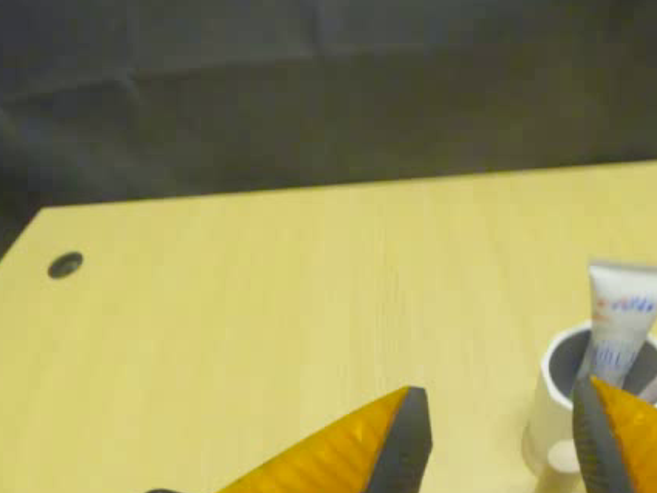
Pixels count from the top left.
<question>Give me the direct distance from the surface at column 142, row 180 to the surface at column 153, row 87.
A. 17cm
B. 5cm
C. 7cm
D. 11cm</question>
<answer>A. 17cm</answer>
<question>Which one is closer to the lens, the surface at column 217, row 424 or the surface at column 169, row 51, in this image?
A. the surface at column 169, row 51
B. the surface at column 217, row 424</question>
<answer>B. the surface at column 217, row 424</answer>
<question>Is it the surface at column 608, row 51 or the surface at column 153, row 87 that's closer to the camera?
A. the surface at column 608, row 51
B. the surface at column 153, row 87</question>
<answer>A. the surface at column 608, row 51</answer>
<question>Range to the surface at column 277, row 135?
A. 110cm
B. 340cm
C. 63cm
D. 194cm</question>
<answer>C. 63cm</answer>
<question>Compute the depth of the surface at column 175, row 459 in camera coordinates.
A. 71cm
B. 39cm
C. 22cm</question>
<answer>B. 39cm</answer>
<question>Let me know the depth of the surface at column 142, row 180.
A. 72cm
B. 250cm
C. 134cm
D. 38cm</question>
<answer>A. 72cm</answer>
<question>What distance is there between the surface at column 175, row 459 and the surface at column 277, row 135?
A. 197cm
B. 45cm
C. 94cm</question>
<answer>B. 45cm</answer>
